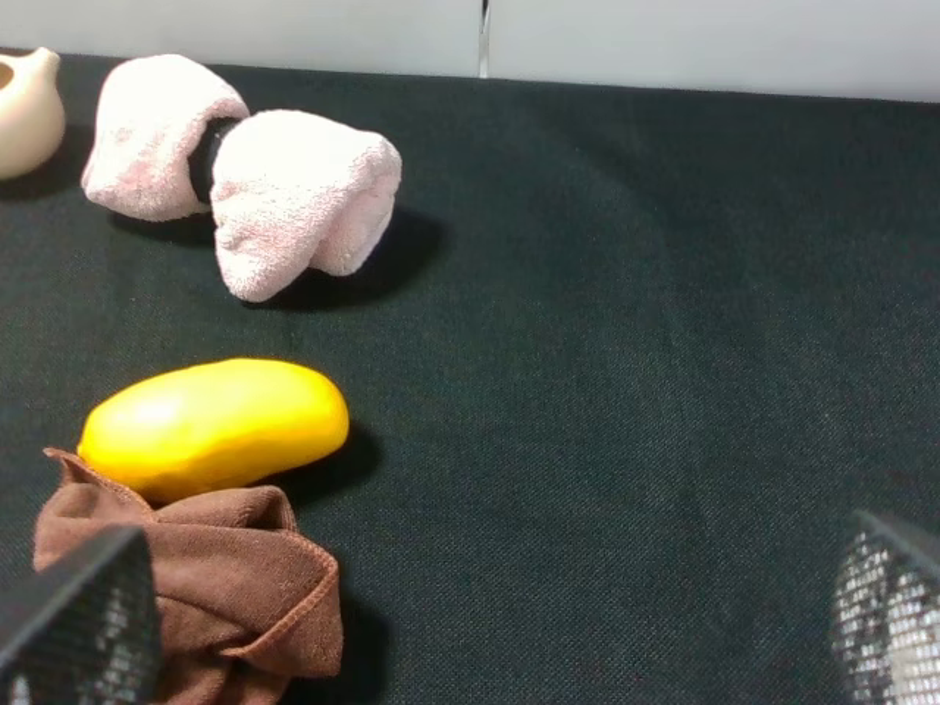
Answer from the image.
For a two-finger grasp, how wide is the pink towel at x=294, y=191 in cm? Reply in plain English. That'd be about 10.4 cm.
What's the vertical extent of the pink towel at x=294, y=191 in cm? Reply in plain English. I'd say 7.6 cm.
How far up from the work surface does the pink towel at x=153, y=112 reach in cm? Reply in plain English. It stands 7.9 cm high.
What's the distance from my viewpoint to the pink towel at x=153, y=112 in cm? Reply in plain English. Depth: 51.6 cm.
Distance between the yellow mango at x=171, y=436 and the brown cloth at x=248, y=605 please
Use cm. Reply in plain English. roughly 9.1 cm
